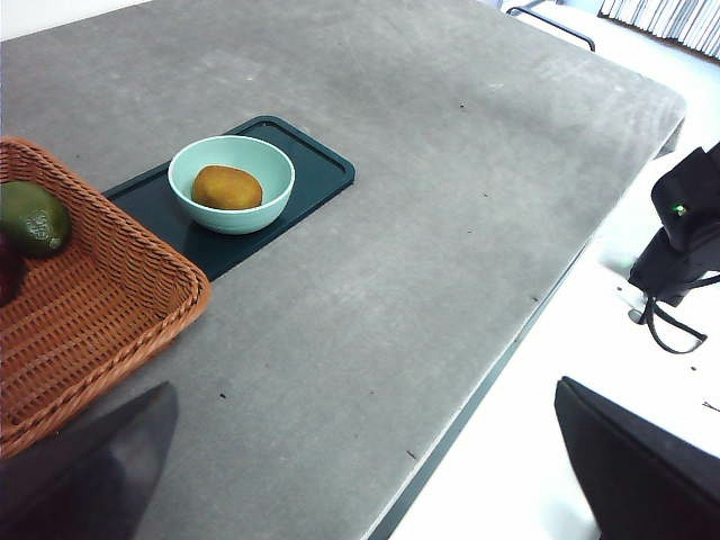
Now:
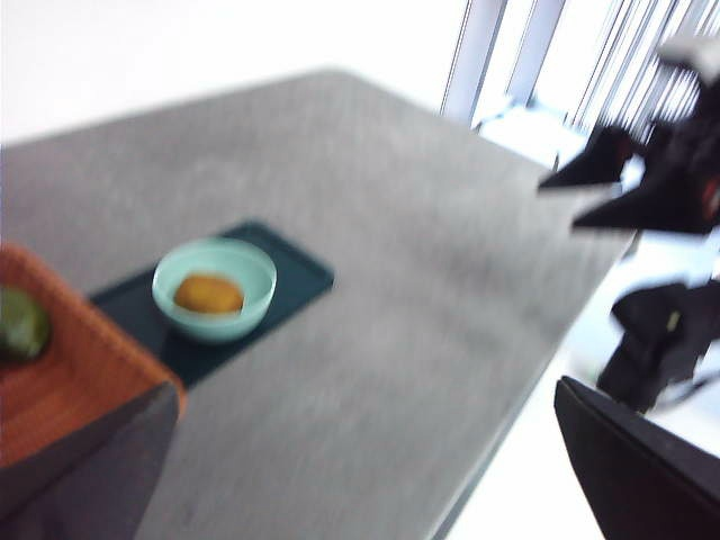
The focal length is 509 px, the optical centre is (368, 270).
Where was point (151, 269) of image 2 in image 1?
[165, 164]
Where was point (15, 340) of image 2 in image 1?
[33, 234]
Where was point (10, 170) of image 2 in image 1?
[15, 67]
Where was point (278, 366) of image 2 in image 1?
[301, 258]
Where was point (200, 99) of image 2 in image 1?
out of view
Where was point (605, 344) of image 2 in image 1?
[641, 235]
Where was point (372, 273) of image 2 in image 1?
[395, 167]
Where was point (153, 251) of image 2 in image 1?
[166, 146]
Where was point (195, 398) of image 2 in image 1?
[221, 287]
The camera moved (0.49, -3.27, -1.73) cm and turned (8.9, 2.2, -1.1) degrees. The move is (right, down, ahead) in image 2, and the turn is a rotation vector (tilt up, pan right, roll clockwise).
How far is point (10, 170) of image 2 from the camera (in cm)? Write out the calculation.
Same point in image 1: (15, 67)
Lens distortion: small
Without the rotation = (15, 67) rotated by (-8.9, -2.2, 1.1) degrees = (7, 143)
Shift in y = 143 - 170 = -27 px
Pixels from centre = 143 - 270 = -127 px
Depth = (focal length × move down - pixels from centre × move ahead) / shift = (509 × (-3.27) - (-127) × (-1.73)) / (-27) = (-1664.43 - 219.71) / (-27) = -1884.14 / (-27) = 69.8 cm
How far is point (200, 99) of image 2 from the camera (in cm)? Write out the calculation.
Same point in image 1: out of view, so can't triangulate
Depth by eye ≈ 97.3 cm
